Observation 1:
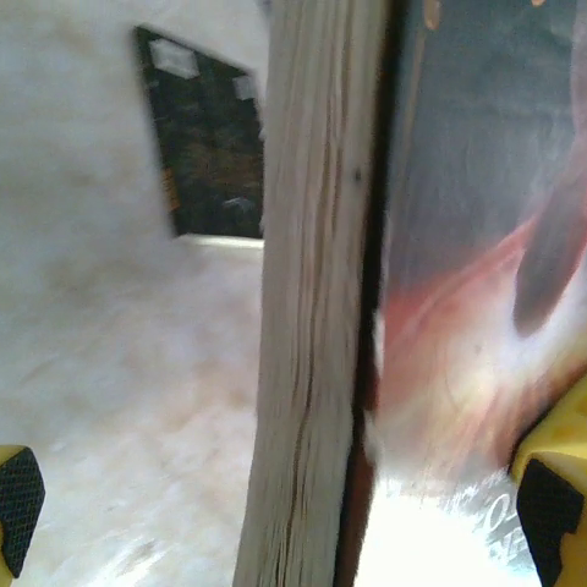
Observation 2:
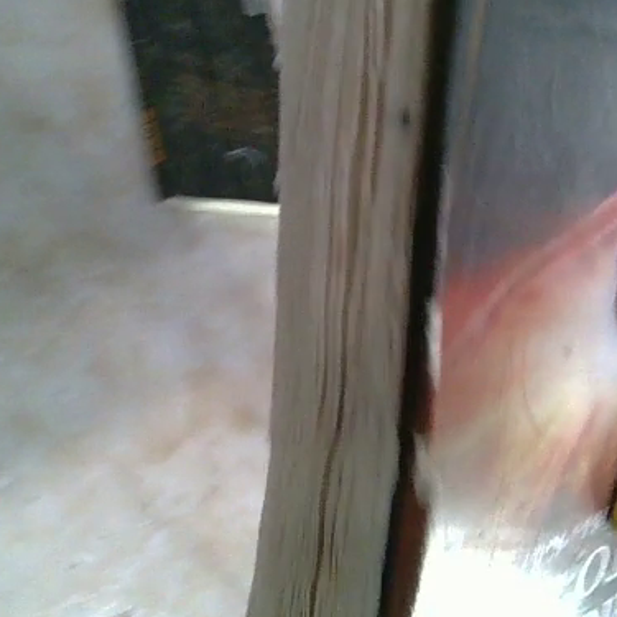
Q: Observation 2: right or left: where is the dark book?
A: left
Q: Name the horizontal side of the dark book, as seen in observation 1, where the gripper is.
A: right
